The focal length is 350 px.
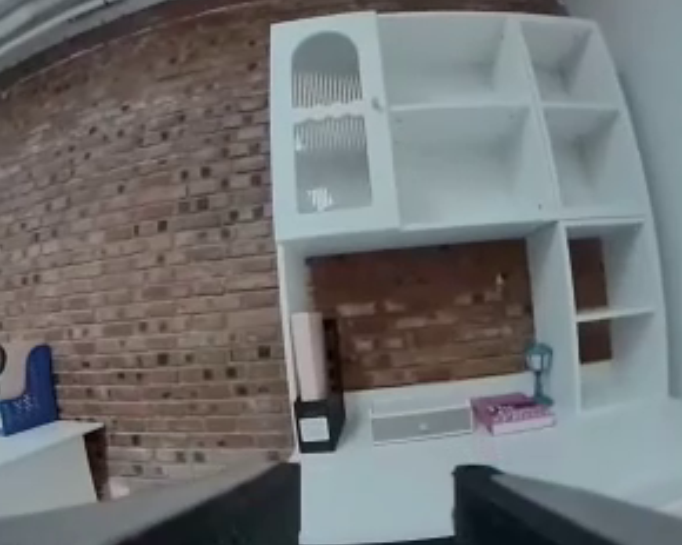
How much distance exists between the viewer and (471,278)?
110.9cm

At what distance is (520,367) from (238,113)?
52.97 inches

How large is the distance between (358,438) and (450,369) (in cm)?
41.1

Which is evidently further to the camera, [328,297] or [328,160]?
[328,297]

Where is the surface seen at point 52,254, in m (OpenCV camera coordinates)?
(-1.187, -0.080, 1.270)

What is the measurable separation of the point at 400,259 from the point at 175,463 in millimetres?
1078

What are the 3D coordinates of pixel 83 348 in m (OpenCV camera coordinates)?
(-0.998, 0.284, 1.214)

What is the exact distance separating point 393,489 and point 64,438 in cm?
111.6

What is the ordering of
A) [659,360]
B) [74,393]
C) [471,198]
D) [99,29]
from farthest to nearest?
[99,29]
[74,393]
[471,198]
[659,360]

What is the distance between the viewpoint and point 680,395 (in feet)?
2.27

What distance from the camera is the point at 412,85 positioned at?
1.11 meters

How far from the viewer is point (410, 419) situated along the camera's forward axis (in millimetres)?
776

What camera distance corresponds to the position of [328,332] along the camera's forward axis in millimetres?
1055

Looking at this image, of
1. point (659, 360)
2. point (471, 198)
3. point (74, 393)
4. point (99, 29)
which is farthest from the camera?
point (99, 29)

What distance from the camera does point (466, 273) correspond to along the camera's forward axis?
3.649 feet

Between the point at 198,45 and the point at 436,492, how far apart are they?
1.71m

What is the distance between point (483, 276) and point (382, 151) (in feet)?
1.80

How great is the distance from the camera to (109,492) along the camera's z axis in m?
1.14

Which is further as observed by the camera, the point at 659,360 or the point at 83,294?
the point at 83,294

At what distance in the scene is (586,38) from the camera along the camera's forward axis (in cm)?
87.5

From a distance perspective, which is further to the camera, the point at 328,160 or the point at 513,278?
the point at 513,278

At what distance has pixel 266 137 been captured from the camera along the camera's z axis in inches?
48.38

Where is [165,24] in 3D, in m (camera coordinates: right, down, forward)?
(-0.800, -1.102, 1.347)
